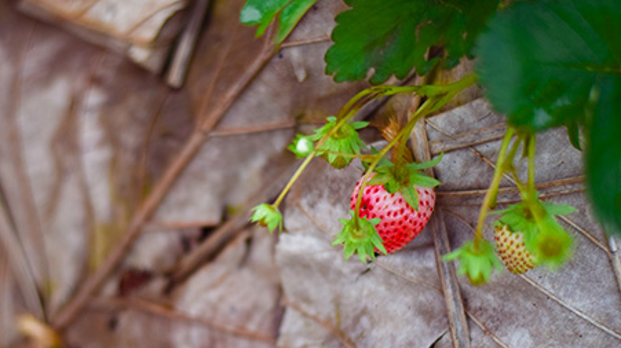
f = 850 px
**What is the distance between the camera and the unripe green strawberry located at column 512, row 249?**
8.9 in

**How wide does the red strawberry located at column 394, row 212 measure?**
0.9 in

**How long is the unripe green strawberry located at column 512, row 249 physically?**
0.6 in

**Camera-to-green leaf located at column 409, row 25 range?**
9.2 in

**Can you estimate how far the unripe green strawberry located at column 512, row 249 is from the red strawberry located at column 394, row 212?**
1.3 in

